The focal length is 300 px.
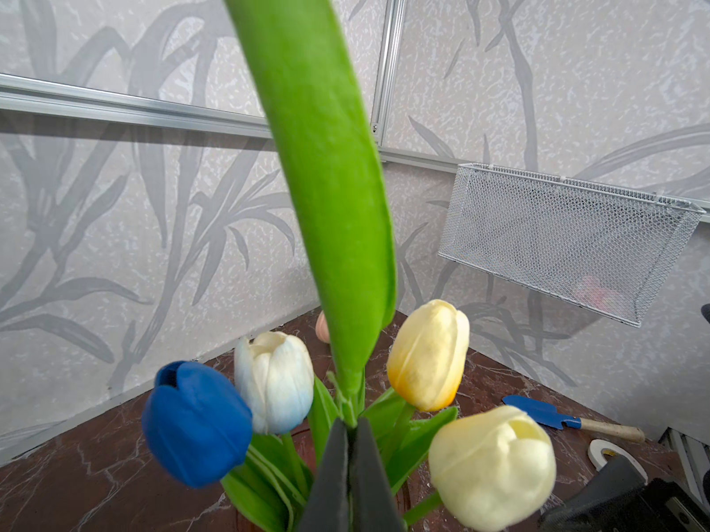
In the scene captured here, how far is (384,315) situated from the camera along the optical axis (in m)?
0.095

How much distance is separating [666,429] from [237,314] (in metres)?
0.856

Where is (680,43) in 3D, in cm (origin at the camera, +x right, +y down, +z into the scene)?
(49.8, -31.8, 45.8)

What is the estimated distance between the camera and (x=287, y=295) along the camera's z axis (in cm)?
72.5

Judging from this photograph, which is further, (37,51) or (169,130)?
(169,130)

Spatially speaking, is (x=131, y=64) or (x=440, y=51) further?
(x=440, y=51)

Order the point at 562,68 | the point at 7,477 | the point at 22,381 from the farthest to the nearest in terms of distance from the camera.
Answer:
the point at 562,68 > the point at 22,381 > the point at 7,477

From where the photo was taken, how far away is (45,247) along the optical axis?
35.9 centimetres

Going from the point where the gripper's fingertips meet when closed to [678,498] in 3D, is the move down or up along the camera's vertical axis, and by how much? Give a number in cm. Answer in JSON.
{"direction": "down", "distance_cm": 10.0}

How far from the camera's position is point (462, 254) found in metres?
0.631

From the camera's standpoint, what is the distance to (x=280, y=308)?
721 millimetres

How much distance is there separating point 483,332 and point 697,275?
1.227ft

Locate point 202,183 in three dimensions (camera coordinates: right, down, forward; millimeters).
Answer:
(-249, -126, 484)

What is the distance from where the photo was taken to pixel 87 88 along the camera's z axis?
0.315 m

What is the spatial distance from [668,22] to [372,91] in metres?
0.517

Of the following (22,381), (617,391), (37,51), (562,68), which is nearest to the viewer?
(37,51)

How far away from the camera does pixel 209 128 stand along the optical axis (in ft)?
1.396

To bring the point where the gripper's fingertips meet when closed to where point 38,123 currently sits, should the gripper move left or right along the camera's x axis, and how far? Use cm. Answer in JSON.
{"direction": "left", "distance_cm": 34.5}

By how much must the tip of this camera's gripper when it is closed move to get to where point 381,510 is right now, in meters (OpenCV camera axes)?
(0.007, -0.004, -0.034)

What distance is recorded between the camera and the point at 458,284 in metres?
0.751

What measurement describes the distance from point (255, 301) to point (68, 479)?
1.193 ft

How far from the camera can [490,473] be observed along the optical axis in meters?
0.100

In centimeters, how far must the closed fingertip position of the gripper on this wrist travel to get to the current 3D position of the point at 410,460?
7.3

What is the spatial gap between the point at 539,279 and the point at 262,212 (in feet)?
1.768

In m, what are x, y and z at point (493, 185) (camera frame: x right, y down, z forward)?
(0.284, -0.154, 0.616)

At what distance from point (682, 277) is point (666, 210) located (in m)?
0.126
